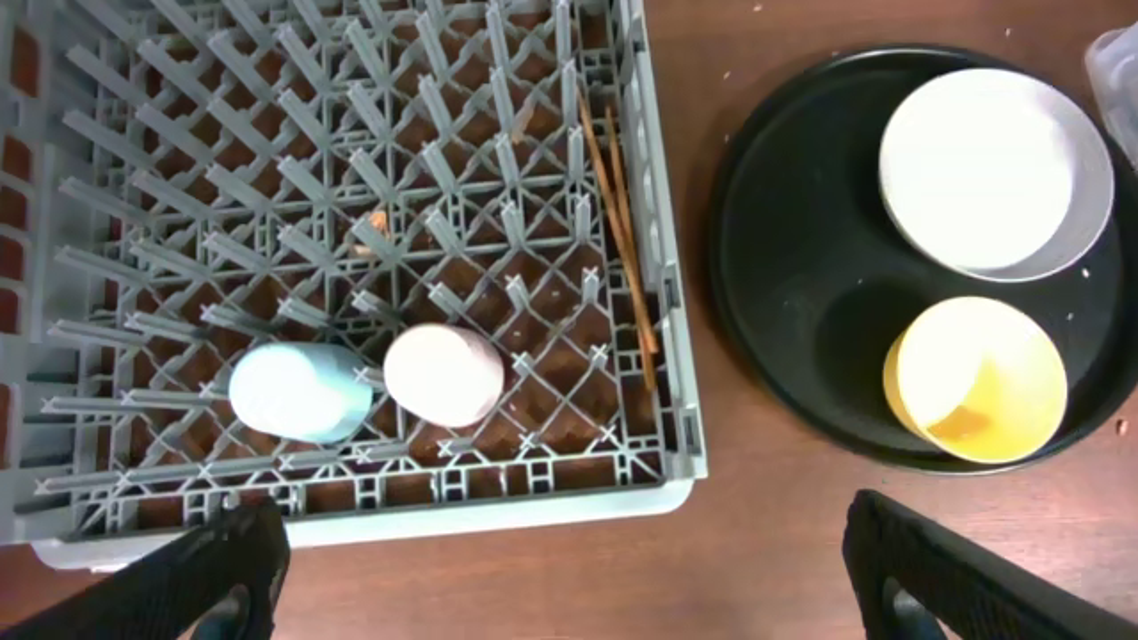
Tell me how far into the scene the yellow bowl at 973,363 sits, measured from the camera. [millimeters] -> Roughly 455 millimeters from the viewpoint.
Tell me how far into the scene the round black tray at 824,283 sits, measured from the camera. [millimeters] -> Roughly 481 millimeters from the viewpoint.
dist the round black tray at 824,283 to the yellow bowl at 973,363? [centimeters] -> ~12.9 centimeters
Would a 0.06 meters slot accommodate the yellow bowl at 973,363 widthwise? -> No
